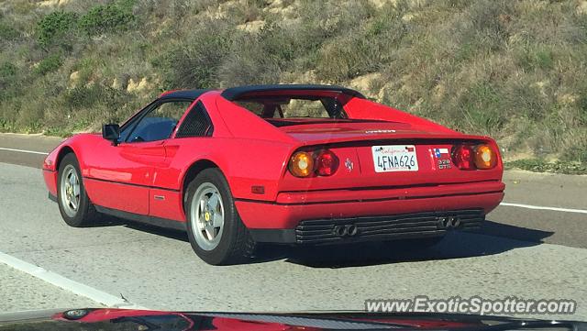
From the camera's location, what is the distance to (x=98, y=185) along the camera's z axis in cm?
854

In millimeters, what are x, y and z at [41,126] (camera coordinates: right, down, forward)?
(-7818, -1196, 29062)

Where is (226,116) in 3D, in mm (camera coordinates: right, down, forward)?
(-517, -373, 7180)

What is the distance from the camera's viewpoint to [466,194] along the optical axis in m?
6.90

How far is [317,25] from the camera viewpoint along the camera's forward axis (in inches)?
969

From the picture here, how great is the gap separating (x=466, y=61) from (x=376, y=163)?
13.1m

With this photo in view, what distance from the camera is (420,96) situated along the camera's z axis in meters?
19.2

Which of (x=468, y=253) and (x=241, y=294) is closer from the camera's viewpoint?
(x=241, y=294)

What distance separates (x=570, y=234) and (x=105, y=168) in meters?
4.26

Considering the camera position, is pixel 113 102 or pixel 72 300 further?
pixel 113 102

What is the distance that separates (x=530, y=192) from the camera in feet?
37.9

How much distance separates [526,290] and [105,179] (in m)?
3.98

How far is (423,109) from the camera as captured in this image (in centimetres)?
1828

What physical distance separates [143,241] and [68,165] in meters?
1.31

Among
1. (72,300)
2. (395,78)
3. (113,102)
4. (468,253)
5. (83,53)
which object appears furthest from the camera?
(83,53)

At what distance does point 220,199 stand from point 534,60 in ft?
40.0

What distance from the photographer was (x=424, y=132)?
7133mm

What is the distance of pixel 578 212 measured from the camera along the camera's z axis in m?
9.78

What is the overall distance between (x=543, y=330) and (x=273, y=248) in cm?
506

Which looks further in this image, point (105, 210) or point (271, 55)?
point (271, 55)

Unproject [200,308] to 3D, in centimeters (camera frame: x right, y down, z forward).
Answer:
(-58, 90, 587)

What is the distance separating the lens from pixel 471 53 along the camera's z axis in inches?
762

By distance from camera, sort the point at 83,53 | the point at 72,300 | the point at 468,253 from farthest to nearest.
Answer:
the point at 83,53 > the point at 468,253 > the point at 72,300
